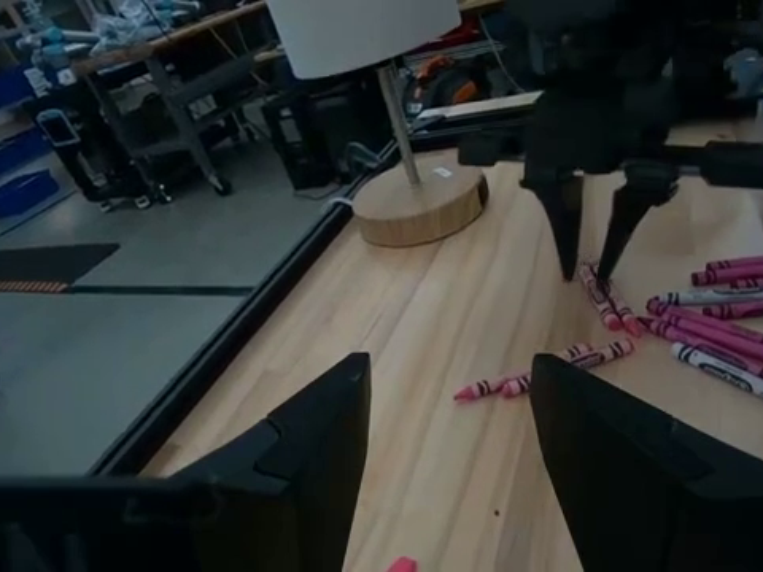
### gripper to the thin crayon @ 689,355: go left or go right?
Right

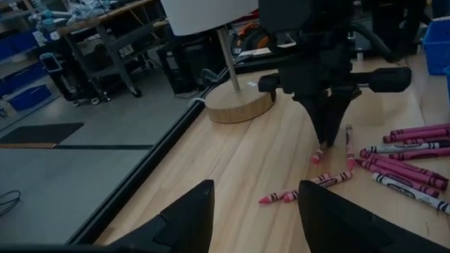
### gripper to the thin crayon @ 441,205: go left or go right?
Right

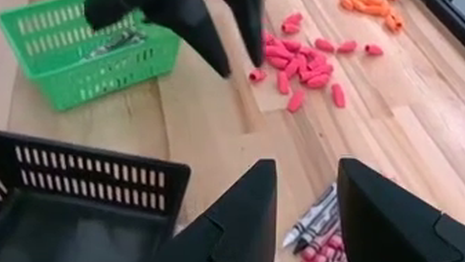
### gripper to the black basket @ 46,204: go left or go right?
Left

